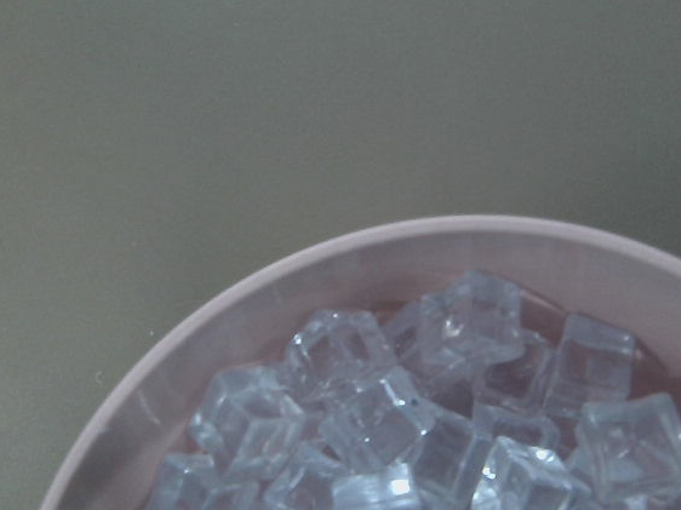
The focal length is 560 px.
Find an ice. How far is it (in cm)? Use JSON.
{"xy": [378, 497], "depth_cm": 15.9}
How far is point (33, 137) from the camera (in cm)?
23.3
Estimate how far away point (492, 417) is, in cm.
16.5
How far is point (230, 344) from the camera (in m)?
0.21
